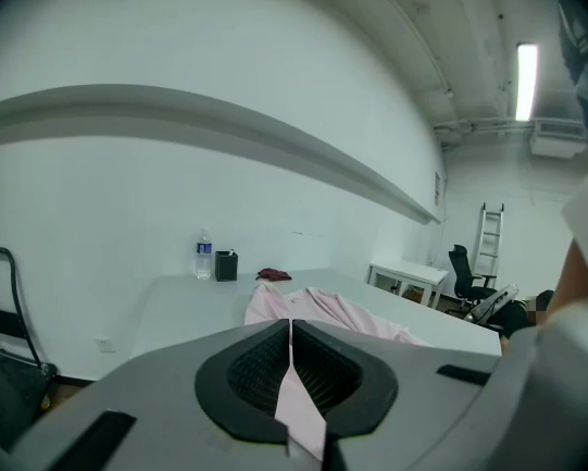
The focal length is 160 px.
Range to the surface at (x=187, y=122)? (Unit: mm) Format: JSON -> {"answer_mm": 567}
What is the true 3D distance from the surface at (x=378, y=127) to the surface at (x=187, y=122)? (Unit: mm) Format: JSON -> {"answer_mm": 1301}
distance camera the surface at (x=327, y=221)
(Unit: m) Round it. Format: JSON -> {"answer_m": 1.08}
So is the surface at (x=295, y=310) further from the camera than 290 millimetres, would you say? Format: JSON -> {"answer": true}
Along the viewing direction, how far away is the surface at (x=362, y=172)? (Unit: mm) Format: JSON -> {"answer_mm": 1146}
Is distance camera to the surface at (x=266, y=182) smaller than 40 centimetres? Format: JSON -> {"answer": false}
